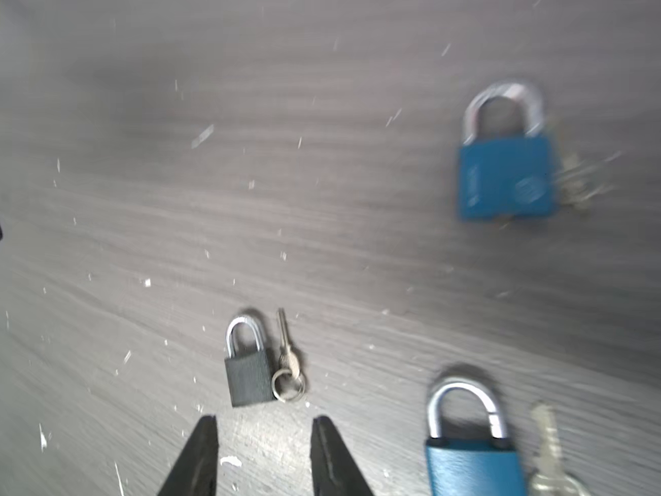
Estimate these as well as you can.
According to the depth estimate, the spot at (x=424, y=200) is 197 mm from the camera.
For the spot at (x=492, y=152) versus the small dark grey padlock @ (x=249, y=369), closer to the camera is the spot at (x=492, y=152).
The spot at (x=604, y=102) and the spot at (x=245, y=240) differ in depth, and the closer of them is the spot at (x=604, y=102).
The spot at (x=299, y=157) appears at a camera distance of 223 mm.
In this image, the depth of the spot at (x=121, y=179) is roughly 272 mm.
